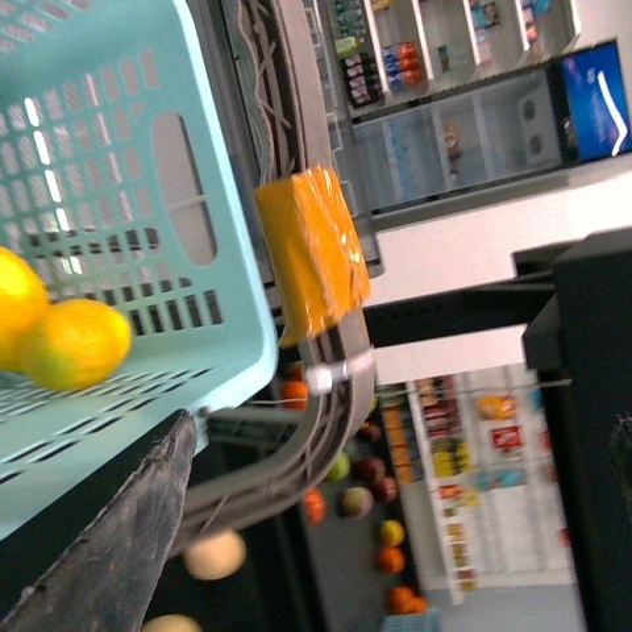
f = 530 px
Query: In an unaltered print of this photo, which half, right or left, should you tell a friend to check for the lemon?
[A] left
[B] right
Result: A
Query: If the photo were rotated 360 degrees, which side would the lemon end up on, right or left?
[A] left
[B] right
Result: A
